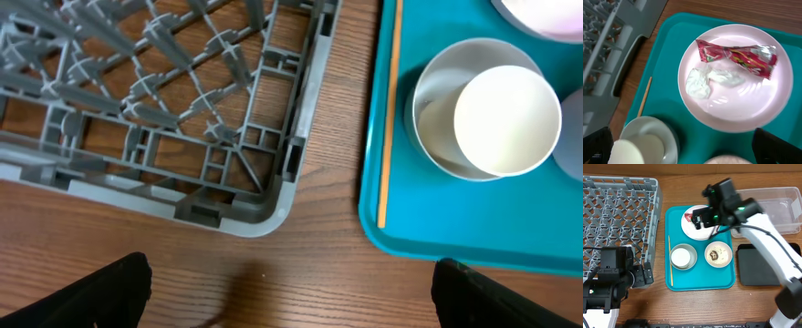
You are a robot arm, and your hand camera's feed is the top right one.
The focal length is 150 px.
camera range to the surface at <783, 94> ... 23.7 cm.
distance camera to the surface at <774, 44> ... 24.4 cm.
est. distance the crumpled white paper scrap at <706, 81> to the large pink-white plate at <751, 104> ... 8.5 cm.
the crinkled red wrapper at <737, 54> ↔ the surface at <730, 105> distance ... 8.9 cm.
